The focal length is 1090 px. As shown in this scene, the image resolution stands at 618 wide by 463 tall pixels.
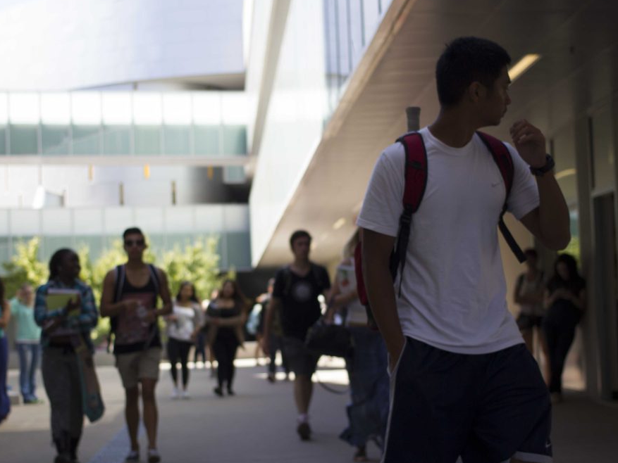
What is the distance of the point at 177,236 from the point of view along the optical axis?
154 feet

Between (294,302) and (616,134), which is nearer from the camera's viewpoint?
(294,302)

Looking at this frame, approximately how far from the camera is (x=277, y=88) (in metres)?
27.6

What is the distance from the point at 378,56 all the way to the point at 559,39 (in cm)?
185

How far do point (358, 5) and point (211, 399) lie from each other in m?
6.47

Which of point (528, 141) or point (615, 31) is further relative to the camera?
point (615, 31)

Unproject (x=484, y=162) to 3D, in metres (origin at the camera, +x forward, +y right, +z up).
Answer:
(3.65, 0.58, 0.23)

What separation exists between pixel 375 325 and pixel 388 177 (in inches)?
19.8

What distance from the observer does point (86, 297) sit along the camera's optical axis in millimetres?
8993

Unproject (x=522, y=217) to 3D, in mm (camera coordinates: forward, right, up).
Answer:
(3800, 741, 47)

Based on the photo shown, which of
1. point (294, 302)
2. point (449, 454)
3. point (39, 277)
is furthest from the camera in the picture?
point (39, 277)

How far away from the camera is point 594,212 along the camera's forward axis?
1309 centimetres

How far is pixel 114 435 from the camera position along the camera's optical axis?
11.0m

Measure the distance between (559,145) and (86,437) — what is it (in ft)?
24.3

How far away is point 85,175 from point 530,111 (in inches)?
1767

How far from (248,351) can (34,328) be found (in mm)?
18288

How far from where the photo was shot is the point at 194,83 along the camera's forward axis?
60.3m

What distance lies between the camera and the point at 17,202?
55175 millimetres

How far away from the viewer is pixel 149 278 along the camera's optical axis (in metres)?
8.87

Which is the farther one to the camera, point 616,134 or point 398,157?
point 616,134

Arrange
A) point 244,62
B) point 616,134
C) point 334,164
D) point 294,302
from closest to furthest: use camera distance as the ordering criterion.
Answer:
point 294,302, point 616,134, point 334,164, point 244,62

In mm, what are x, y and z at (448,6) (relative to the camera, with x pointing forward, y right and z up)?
(8960, 1140, 1841)

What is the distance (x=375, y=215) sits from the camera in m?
3.49
